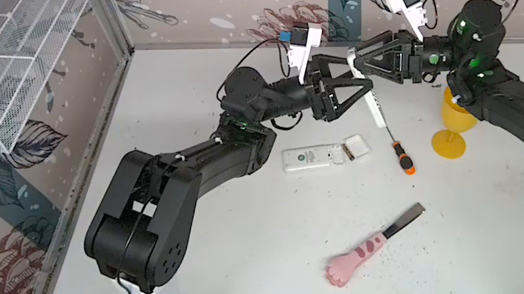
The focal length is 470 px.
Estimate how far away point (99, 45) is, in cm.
115.6
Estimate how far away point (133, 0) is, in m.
1.174
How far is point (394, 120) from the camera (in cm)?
107.9
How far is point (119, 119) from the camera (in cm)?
109.4
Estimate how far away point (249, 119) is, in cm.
69.0
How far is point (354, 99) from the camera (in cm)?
72.3
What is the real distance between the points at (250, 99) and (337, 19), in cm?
61.4
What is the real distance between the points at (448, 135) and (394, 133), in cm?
11.7
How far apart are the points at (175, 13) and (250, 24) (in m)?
0.194
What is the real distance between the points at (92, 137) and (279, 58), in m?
0.606
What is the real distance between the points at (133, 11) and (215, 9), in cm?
21.0
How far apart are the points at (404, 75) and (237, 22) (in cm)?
65.1
